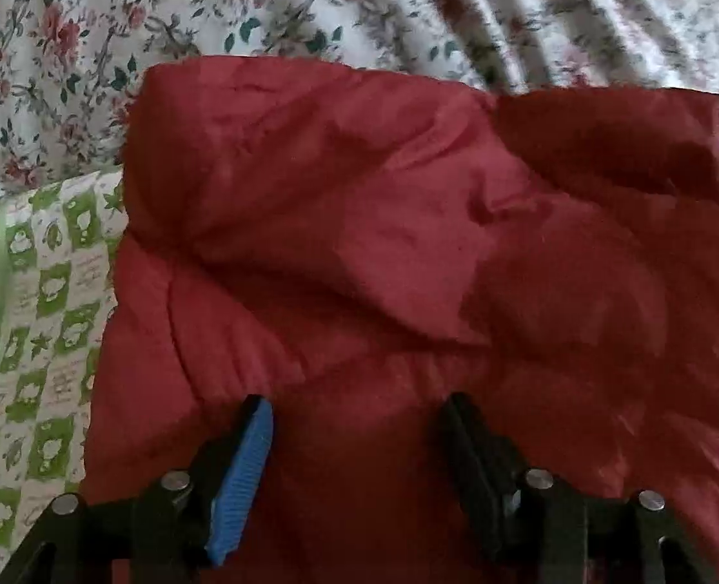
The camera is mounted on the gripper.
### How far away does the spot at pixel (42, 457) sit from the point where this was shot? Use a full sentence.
The depth at the spot at pixel (42, 457) is 17.7 centimeters.

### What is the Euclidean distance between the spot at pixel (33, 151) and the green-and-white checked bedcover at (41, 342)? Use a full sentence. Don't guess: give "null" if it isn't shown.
The actual distance between the spot at pixel (33, 151) and the green-and-white checked bedcover at (41, 342) is close to 16.4 centimeters.

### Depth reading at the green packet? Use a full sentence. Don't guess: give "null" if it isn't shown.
null

